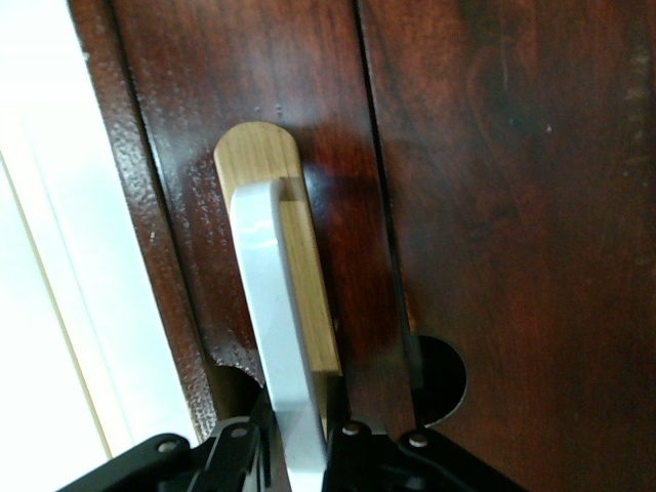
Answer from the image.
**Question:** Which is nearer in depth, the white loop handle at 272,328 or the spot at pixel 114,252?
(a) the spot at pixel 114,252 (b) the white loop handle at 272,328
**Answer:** (b) the white loop handle at 272,328

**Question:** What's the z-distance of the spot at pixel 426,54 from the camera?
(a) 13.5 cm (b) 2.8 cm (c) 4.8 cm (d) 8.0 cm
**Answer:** (a) 13.5 cm

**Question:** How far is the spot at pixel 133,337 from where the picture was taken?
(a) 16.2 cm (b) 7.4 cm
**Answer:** (a) 16.2 cm

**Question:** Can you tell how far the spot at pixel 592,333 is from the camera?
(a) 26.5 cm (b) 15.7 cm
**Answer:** (b) 15.7 cm

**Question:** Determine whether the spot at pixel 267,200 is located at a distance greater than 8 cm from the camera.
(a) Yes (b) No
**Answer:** (a) Yes

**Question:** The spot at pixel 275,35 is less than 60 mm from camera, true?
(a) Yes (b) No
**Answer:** (b) No

